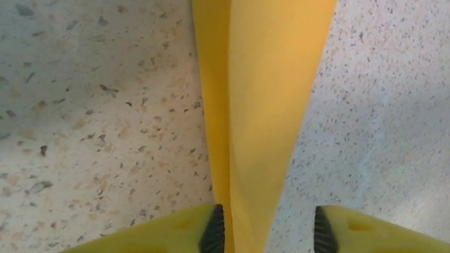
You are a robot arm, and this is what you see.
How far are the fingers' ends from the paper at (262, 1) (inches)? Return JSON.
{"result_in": 3.5}
